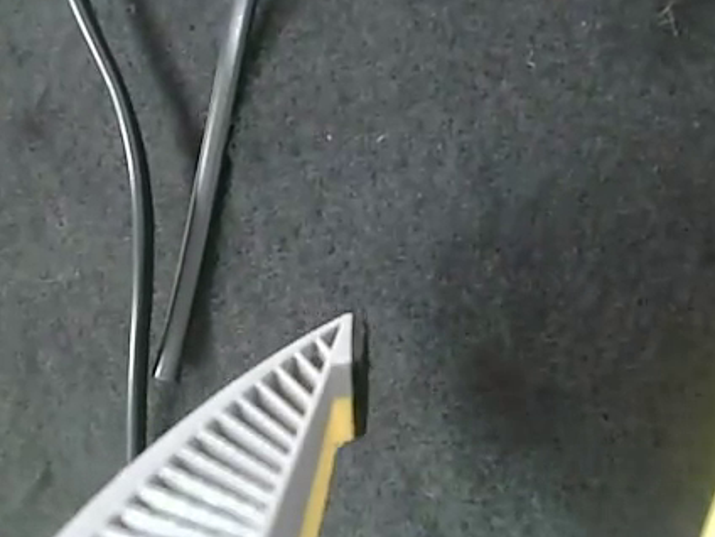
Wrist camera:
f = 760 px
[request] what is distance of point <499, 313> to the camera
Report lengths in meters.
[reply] From the viewpoint of this photo, point <499, 313> is 0.134 m away.
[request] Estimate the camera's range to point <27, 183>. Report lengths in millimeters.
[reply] Point <27, 183> lies at roughly 179 mm from the camera.
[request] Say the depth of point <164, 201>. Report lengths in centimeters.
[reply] The range from the camera to point <164, 201> is 16.3 cm.
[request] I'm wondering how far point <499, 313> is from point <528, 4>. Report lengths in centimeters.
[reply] Point <528, 4> and point <499, 313> sit about 5.5 cm from each other.
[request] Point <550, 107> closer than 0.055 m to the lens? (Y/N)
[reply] N.
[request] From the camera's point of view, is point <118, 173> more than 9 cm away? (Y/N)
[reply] Y.
